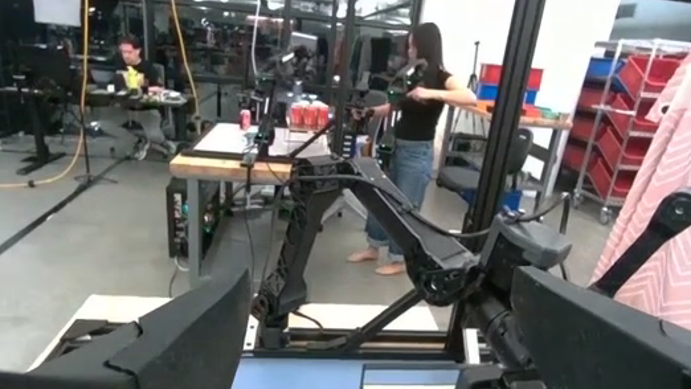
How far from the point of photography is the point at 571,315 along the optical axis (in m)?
0.08

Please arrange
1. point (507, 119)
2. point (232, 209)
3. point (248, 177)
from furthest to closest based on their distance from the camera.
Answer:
point (232, 209)
point (248, 177)
point (507, 119)

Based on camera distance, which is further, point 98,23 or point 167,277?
point 98,23

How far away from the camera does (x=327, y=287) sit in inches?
100.39

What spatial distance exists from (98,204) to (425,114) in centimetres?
259.6

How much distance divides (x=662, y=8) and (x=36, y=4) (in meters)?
5.66

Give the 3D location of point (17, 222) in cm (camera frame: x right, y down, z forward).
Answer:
(-220.6, 19.2, 283.5)

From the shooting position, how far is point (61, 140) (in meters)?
4.22

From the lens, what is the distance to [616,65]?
12.419 ft

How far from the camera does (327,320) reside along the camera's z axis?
928 millimetres

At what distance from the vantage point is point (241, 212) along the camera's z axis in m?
3.09

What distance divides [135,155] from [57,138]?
0.73 meters

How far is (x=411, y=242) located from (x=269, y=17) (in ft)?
12.36

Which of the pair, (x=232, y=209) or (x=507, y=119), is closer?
(x=507, y=119)

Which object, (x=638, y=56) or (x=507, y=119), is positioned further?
(x=638, y=56)

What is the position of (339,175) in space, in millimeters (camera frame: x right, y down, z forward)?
(-9, -26, 592)

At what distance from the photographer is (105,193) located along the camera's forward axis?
3.54 metres

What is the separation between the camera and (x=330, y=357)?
0.83m

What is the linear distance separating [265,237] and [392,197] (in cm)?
237.6

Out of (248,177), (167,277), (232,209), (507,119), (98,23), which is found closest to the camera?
(507,119)

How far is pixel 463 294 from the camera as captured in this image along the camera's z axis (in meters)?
0.47

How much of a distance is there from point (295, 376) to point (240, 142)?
5.542 feet

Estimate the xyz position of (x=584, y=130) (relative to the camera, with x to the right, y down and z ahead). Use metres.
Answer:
(2.330, -0.624, 4.199)
